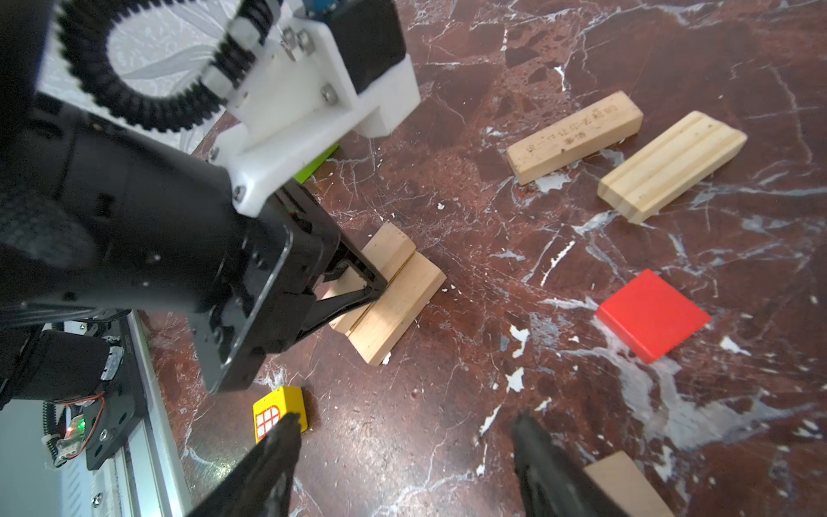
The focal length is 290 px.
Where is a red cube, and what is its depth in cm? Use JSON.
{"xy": [650, 315], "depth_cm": 13.7}
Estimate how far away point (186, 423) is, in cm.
26.1
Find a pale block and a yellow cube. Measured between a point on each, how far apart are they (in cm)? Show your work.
Pale block: pixel (610, 121), depth ≈ 18.3 cm
Yellow cube: pixel (282, 401), depth ≈ 20.2 cm
Offset in the image plane ≈ 27.5 cm
Depth offset = 20.2 − 18.3 = 1.9 cm
Distance = √(offset in the image plane² + depth offset²) = √(27.5² + 1.9²) = 27.6 cm
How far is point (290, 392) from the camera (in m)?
0.210
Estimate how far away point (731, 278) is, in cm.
14.1
